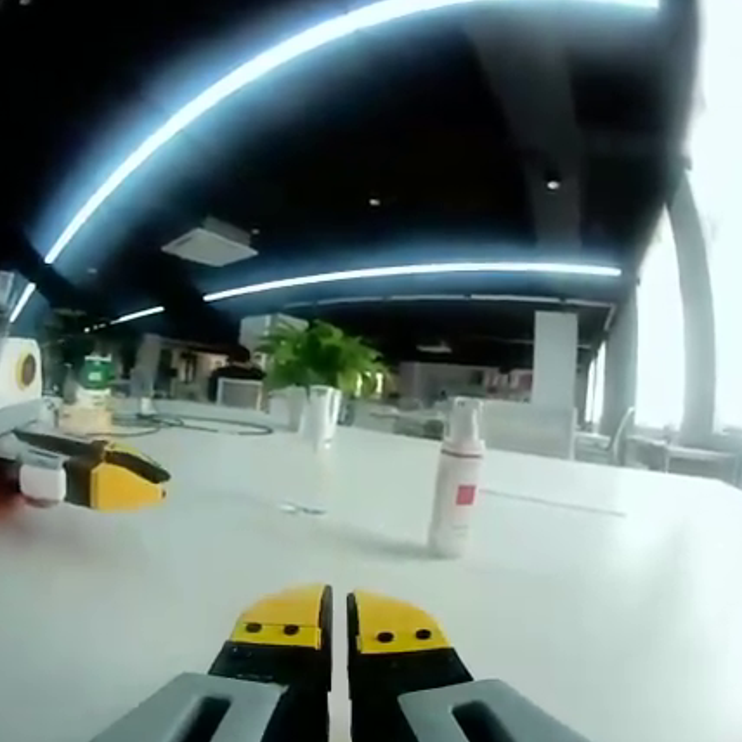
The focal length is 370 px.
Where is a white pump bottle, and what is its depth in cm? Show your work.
Location: (455, 481)
Edge pixels: (435, 474), (480, 481)
Apparent size = sqrt((480 - 435)^2 + (481 - 474)^2) = 46 px
Physical size ≈ 3.5 cm
Depth = focal length * physical size / apparent size = 370 * 3.5 / 46 = 28.2 cm
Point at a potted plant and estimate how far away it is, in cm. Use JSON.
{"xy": [319, 359], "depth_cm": 90.7}
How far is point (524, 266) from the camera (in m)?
3.19
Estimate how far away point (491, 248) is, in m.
3.16
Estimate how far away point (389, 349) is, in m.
4.92
